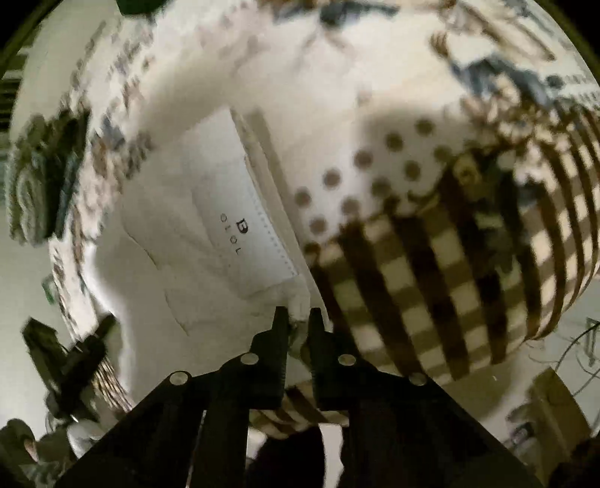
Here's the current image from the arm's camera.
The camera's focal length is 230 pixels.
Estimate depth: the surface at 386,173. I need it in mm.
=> 120 mm
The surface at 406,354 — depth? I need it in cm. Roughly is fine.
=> 13 cm
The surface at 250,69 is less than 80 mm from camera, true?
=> no
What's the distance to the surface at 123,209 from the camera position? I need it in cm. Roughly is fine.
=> 18 cm
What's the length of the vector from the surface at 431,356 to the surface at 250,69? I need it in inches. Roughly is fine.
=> 10 in
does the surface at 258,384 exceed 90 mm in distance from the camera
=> no
